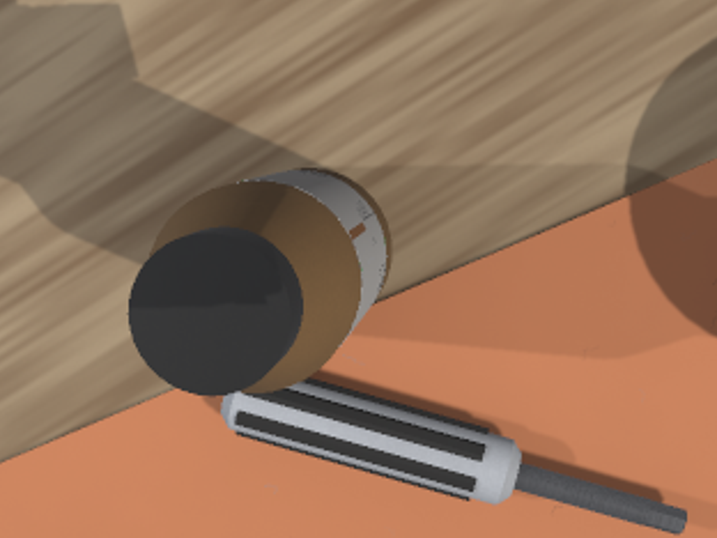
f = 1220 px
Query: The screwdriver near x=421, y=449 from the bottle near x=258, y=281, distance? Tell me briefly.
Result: 10.9 centimeters
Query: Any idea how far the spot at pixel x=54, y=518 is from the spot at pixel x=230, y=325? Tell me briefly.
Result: Just about 15.4 centimeters.
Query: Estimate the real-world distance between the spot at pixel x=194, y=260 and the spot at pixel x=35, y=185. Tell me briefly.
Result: About 13.3 centimeters.
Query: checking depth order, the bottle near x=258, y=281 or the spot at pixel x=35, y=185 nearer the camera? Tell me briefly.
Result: The bottle near x=258, y=281 is nearer the lens.
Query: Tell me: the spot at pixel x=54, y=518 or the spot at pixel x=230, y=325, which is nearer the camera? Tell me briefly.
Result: the spot at pixel x=230, y=325
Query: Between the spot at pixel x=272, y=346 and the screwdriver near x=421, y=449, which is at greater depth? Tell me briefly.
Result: The screwdriver near x=421, y=449, I'd say.
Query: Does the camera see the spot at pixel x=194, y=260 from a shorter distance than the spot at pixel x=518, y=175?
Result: Yes.
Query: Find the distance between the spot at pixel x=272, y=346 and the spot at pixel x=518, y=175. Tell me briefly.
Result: Just about 12.2 centimeters.
